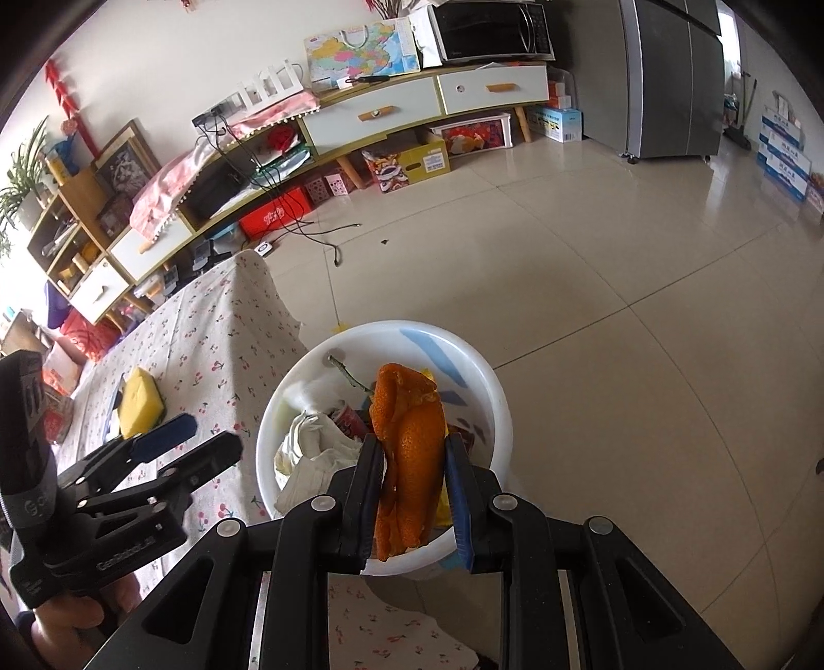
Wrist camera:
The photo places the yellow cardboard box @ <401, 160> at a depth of 93.1 cm.
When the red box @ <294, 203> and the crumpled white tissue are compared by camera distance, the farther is the red box.
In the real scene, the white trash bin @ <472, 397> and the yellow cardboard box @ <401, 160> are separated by 99.5 cm, point to point.
